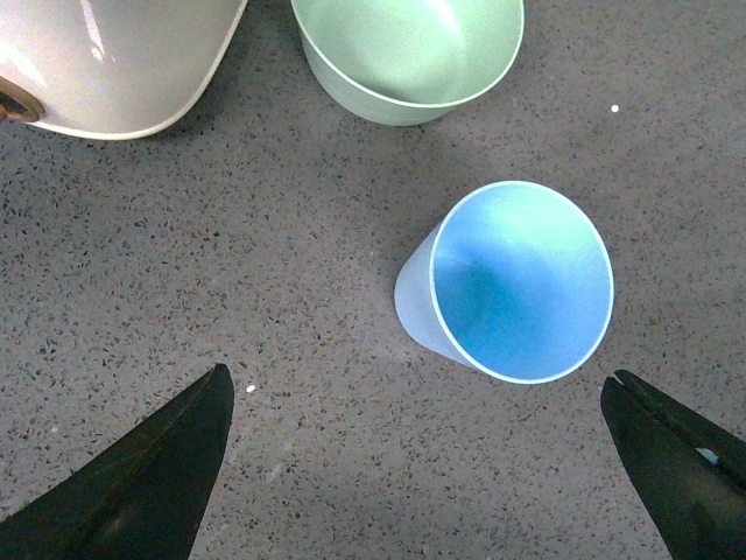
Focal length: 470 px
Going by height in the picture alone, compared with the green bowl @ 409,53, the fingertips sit lower.
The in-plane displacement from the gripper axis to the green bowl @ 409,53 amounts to 13 millimeters to the right and 52 millimeters up.
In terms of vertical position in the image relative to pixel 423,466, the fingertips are further up.
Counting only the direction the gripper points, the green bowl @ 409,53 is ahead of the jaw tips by 222 millimeters.
